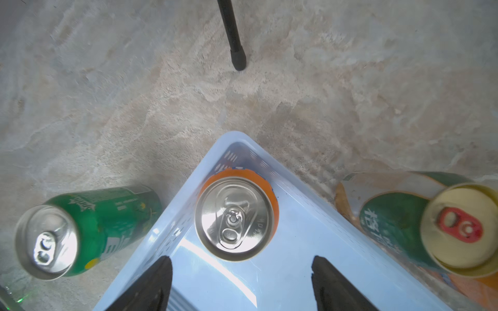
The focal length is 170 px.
In a straight line, how far is the orange can at column 234, row 217 from the fingertips (inches)?

1.3

